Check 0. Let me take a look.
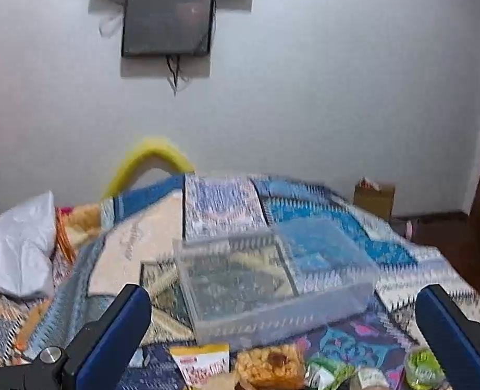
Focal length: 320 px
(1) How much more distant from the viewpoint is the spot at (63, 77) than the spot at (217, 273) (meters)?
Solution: 0.76 meters.
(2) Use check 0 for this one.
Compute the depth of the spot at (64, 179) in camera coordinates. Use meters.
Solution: 1.44 meters.
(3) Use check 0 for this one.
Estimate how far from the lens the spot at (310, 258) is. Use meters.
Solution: 0.53 meters.
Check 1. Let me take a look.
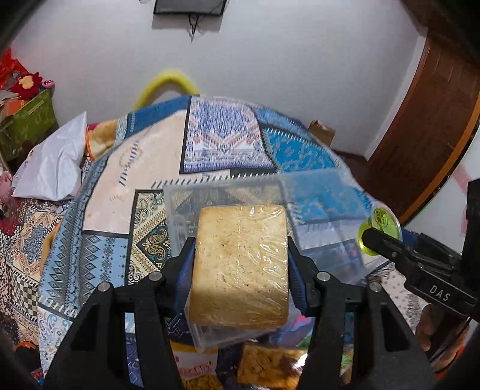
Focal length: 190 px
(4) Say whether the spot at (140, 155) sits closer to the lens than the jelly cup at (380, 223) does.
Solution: No.
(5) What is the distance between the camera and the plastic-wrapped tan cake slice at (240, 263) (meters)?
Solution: 0.09 meters.
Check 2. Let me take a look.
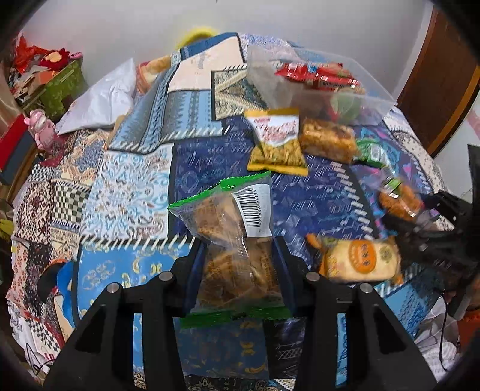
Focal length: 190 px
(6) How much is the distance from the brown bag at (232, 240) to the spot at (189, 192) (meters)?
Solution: 0.10 meters.
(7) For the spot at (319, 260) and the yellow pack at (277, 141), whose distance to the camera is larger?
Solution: The yellow pack at (277, 141).
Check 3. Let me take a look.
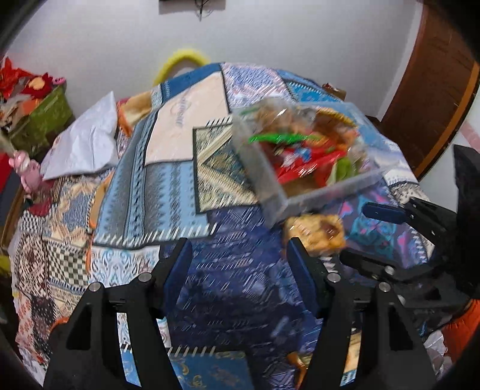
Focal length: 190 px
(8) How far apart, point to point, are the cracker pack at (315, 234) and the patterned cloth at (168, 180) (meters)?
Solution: 0.22 meters.
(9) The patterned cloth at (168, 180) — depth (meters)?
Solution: 0.27 meters.
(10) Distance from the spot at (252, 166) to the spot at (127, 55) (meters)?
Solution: 1.28 meters.
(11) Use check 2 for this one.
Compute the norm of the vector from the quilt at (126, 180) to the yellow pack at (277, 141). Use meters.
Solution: 0.20 meters.
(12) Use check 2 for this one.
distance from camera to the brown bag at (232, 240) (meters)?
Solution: 0.11 meters.
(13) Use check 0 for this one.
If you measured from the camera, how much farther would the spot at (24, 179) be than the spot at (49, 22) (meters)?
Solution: 0.24 meters.
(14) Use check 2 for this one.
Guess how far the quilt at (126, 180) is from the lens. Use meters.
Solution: 0.21 meters.
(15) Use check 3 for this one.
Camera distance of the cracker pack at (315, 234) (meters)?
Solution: 0.19 meters.
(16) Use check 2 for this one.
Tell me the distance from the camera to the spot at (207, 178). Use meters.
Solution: 0.20 meters.
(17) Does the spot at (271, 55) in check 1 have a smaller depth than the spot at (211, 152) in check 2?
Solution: No.
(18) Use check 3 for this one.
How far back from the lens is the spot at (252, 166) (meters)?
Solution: 0.24 meters.
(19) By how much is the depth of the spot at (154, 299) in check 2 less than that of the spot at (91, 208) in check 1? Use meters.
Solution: 0.17 meters.
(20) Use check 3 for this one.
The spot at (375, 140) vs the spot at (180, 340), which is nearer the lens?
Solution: The spot at (180, 340).
